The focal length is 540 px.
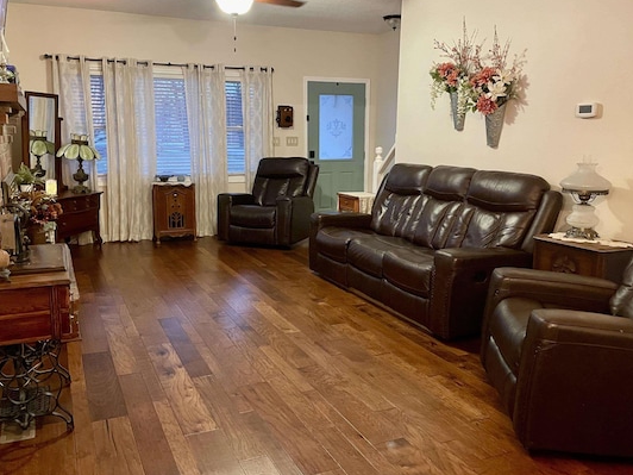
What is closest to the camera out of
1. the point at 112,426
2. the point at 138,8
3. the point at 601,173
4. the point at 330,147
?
the point at 112,426

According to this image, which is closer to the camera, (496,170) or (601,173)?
(601,173)

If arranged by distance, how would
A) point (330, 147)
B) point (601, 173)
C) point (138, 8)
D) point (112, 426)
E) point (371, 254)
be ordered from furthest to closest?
point (330, 147)
point (138, 8)
point (371, 254)
point (601, 173)
point (112, 426)

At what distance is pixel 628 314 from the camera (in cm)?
249

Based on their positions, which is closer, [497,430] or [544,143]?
[497,430]

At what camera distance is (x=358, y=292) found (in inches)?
175

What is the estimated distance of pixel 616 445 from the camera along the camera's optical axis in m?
2.13

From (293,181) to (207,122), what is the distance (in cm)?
134

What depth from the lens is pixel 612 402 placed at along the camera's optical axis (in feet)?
6.84

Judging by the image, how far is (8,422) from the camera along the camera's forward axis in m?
2.34

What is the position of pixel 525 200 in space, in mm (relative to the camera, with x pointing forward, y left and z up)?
(3645, -1400, 248)

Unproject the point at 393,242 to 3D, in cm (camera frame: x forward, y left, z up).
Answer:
(435, -62, -4)

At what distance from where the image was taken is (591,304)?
269cm

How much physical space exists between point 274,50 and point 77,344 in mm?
4948

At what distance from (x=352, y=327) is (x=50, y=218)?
79.1 inches

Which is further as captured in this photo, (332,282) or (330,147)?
(330,147)

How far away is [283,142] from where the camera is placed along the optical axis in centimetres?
732

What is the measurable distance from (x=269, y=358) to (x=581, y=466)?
1652 millimetres

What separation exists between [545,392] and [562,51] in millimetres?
2561

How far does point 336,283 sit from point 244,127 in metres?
3.12

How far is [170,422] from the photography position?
245 centimetres

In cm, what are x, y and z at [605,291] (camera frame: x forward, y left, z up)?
(269, -142, -26)

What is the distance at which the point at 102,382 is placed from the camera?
2.81 metres
